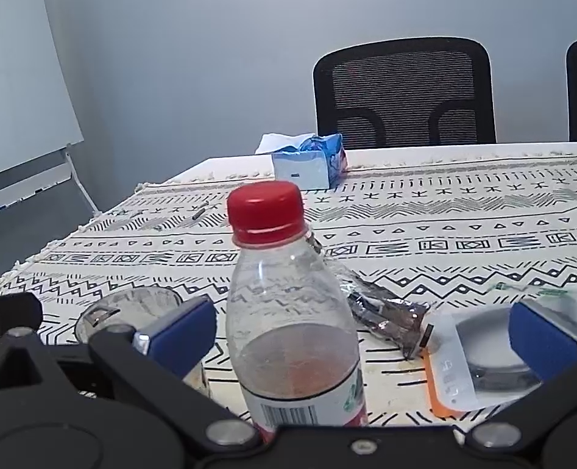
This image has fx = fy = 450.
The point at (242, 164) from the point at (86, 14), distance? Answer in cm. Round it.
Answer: They're about 178 cm apart.
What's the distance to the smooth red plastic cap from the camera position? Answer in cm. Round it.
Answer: The camera is 19 cm from the smooth red plastic cap.
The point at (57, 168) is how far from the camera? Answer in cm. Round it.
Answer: Looks like 205 cm.
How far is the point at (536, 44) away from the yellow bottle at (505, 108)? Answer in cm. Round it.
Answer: I can't tell, because I don't see any yellow bottle.
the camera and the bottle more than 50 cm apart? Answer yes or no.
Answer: no
